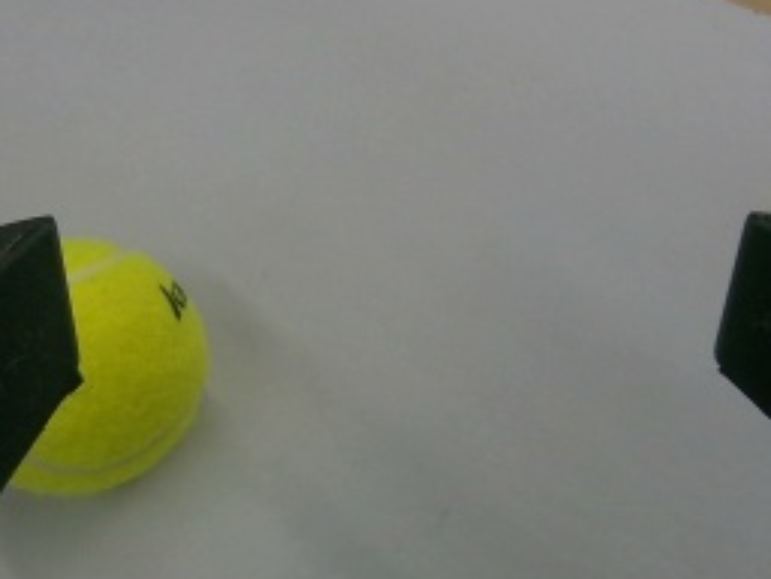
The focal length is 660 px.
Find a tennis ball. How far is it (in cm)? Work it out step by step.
Position in the image: (121, 423)
Edges: (96, 490), (147, 257)
Apparent span = sqrt((147 - 96)**2 + (490 - 257)**2) = 239 px
Physical span ~ 5.9 cm
Depth = focal length * physical span / apparent span = 660 * 5.9 / 239 = 16.3 cm
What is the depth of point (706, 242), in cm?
25.0
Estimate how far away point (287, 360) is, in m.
0.21
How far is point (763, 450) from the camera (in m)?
0.20
